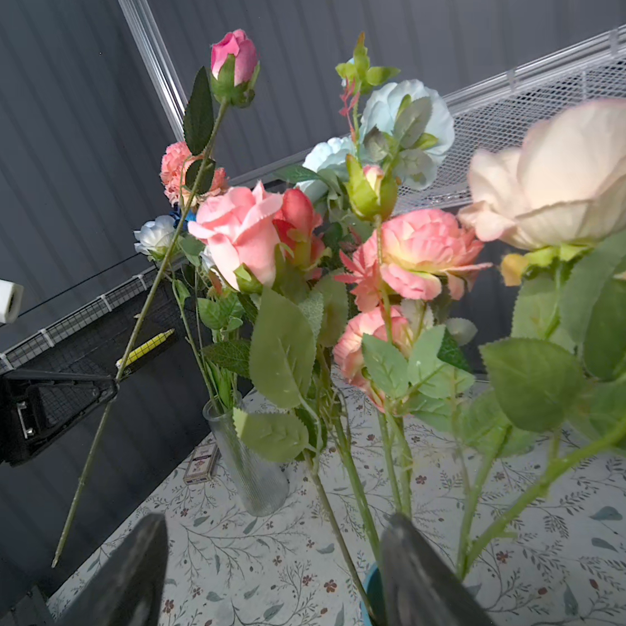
- If you compare how far the bright pink rose at pixel (233, 225) and the green leaf at pixel (534, 374) are from the gripper's fingertips, which one is closer?
= green leaf
- If the green leaf at pixel (534, 374) had to go to where the flower at pixel (564, 190) is, what would the move be in the camera's left/right, up/down and forward/back directions? (in cm)
= right: 1.6; up: 6.8; forward: 0.5
